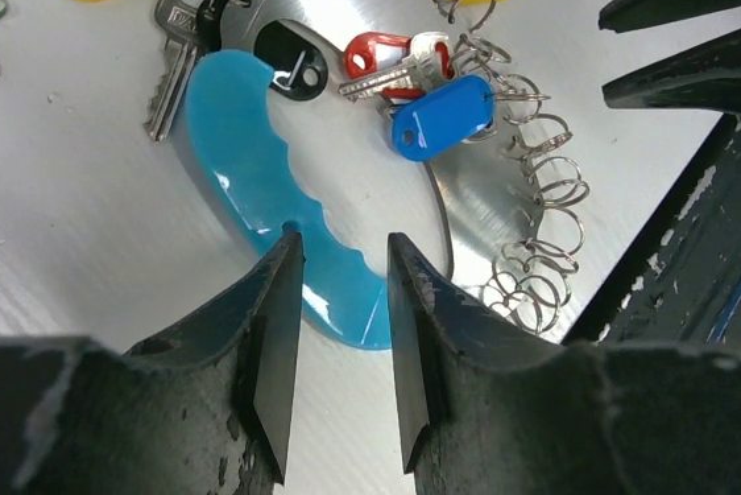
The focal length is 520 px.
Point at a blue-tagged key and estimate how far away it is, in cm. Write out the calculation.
Position in the image: (452, 112)
Opposite edges: (430, 92), (456, 142)
Span in the image = sqrt((456 - 430)^2 + (142 - 92)^2) = 56 px
Physical span ≈ 2.2 cm
Distance from the camera = focal length * physical span / span in the image = 520 * 2.2 / 56 = 20.4 cm
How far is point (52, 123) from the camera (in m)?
0.144
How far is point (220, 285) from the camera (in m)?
0.160
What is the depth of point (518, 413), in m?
0.044
